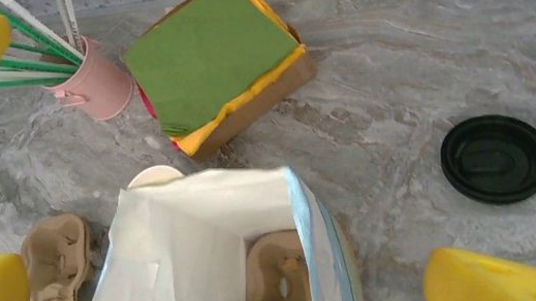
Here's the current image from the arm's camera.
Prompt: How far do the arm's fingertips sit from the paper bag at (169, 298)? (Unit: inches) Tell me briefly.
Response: The paper bag lies roughly 8.8 inches from the fingertips.

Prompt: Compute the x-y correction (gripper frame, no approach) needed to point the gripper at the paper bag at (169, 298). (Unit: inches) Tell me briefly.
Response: The gripper should go 1.5 inches left and 6.7 inches down.

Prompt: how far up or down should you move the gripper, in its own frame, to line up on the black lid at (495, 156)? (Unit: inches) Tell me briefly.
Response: You'd move 5.3 inches down.

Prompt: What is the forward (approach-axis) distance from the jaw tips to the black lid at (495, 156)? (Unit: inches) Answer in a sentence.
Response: Moving straight along its axis, the tool tip reaches the level of the black lid at (495, 156) after 10.8 inches.

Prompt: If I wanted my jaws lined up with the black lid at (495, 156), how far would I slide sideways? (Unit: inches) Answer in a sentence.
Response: The TCP must translate sideways to align with the black lid at (495, 156), by 10.8 inches right.

